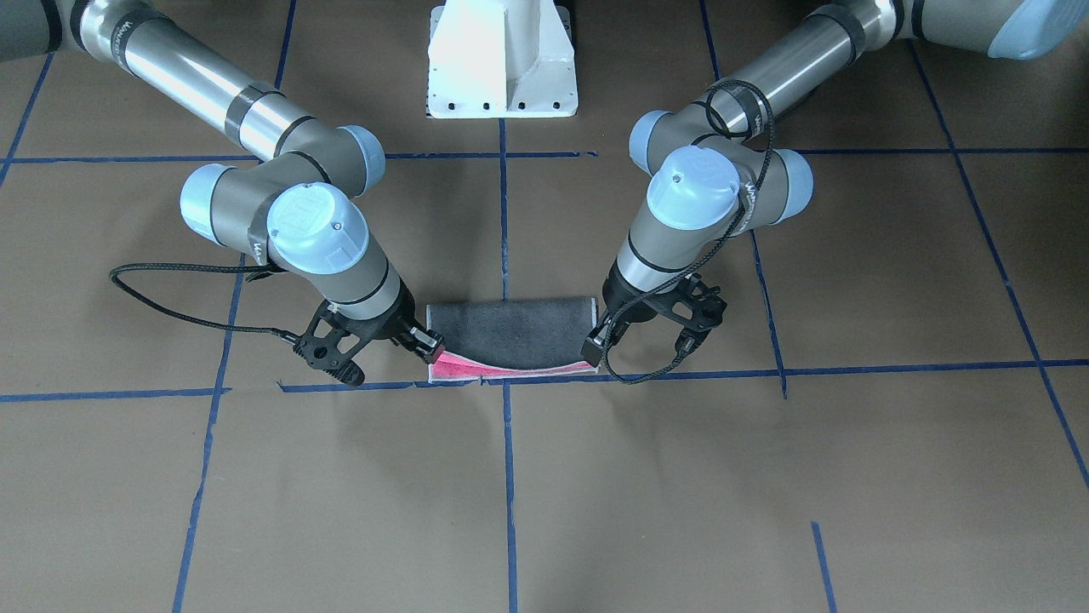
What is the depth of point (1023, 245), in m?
0.967
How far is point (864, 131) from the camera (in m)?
1.060
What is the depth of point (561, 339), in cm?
85.4
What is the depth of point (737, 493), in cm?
78.3
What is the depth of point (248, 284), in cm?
88.0
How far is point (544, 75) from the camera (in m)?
1.054
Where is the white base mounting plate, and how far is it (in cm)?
(487, 58), 100.7 cm
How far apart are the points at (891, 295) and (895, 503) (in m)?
0.321
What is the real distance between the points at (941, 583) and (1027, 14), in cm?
67.3
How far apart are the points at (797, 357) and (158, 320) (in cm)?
93.3
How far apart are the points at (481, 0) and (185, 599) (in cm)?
91.3
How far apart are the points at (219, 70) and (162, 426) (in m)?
0.469
